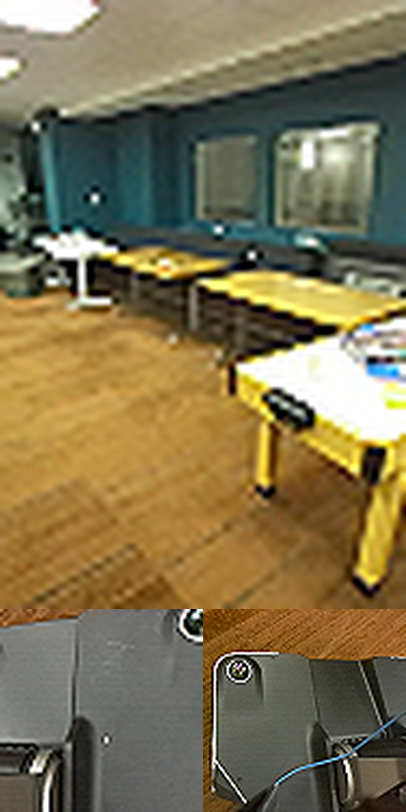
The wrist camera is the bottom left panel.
Input: Under 0.86 metres from the camera, the point at x=191, y=738? Return JSON.
Output: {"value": true}
Input: Under 0.3 metres from the camera, the point at x=152, y=617? Return JSON.
Output: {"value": false}
Input: Under 0.24 metres from the camera, the point at x=90, y=708? Return JSON.
Output: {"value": false}
Input: Under 1 metre from the camera, the point at x=155, y=636? Return JSON.
Output: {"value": true}
Input: Under 0.57 metres from the camera, the point at x=168, y=777? Return JSON.
Output: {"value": true}
